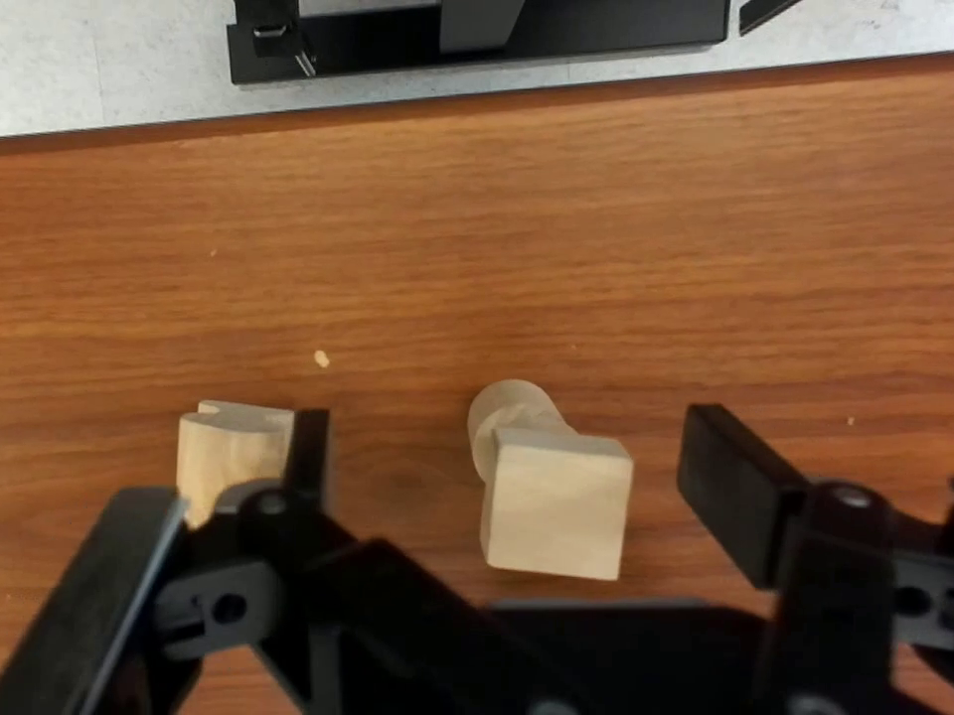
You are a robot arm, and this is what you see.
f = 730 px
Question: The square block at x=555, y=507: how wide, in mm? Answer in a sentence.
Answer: The real width of the square block at x=555, y=507 is roughly 33 millimetres.

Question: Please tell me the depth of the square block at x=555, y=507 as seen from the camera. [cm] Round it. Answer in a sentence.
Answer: From the lens, the square block at x=555, y=507 is about 18 centimetres away.

